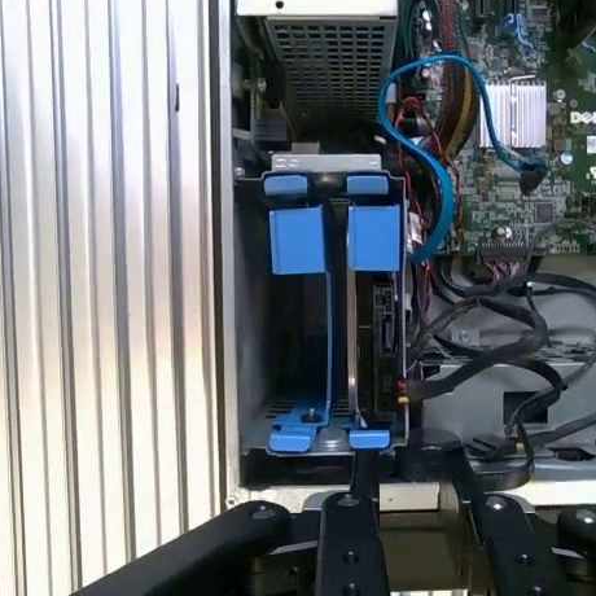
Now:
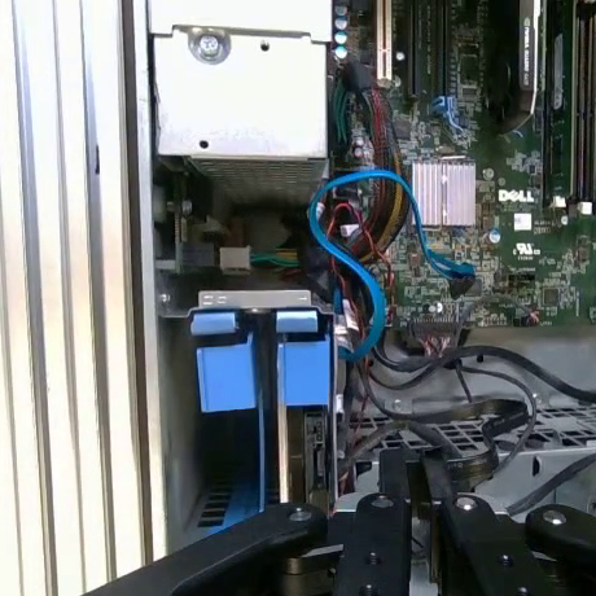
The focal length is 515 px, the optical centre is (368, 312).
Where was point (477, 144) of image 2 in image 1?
[547, 65]
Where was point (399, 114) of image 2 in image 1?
[467, 37]
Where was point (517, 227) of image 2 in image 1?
[590, 150]
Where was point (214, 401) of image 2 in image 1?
[285, 262]
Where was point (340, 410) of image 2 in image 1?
[408, 306]
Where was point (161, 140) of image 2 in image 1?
[239, 1]
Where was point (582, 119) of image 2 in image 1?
out of view
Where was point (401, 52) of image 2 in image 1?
out of view
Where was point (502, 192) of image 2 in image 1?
[574, 114]
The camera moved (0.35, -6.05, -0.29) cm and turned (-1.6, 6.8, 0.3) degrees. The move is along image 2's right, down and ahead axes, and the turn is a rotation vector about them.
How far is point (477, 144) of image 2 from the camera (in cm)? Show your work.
Match in image 1: (547, 65)
Lens distortion: small
With the camera's turn undone = (547, 65) rotated by (1.6, -6.8, -0.3) degrees = (482, 55)
Shift in y = 55 - 144 = -89 px
Pixels from centre = 55 - 312 = -257 px
Depth = (focal length × move down - pixels from centre × move ahead) / shift = (515 × (-6.05) - (-257) × (-0.29)) / (-89) = (-3115.75 - 74.53) / (-89) = -3190.28 / (-89) = 35.8 cm
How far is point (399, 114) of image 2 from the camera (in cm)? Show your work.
Match in image 1: (467, 37)
Lens distortion: small
With the camera's turn undone = (467, 37) rotated by (1.6, -6.8, -0.3) degrees = (404, 22)
Shift in y = 22 - 114 = -92 px
Pixels from centre = 22 - 312 = -290 px
Depth = (focal length × move down - pixels from centre × move ahead) / shift = (515 × (-6.05) - (-290) × (-0.29)) / (-92) = (-3115.75 - 84.1) / (-92) = -3199.85 / (-92) = 34.8 cm
